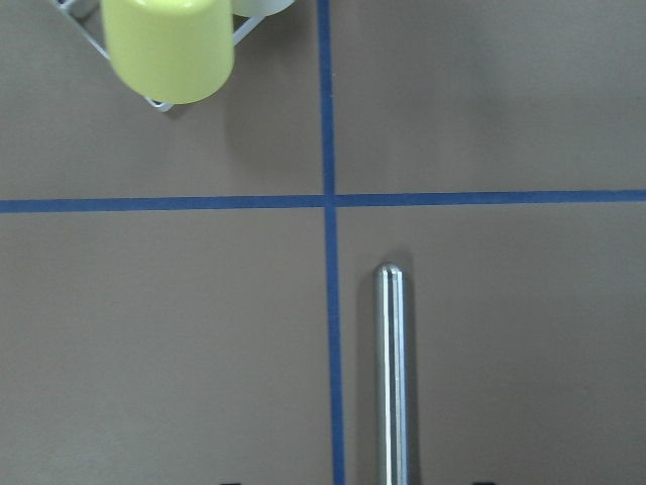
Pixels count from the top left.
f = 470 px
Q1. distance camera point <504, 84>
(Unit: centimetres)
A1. ~38.0 cm

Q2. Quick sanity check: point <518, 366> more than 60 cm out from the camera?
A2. no

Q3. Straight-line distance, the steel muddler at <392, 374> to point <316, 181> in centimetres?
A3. ~16.5 cm

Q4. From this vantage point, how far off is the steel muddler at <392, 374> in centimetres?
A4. ~37.5 cm

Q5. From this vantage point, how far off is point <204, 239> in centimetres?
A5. ~37.1 cm

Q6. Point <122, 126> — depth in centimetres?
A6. ~36.8 cm

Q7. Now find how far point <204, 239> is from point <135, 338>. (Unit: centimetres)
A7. ~9.5 cm

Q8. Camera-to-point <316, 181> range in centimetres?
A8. ~37.4 cm

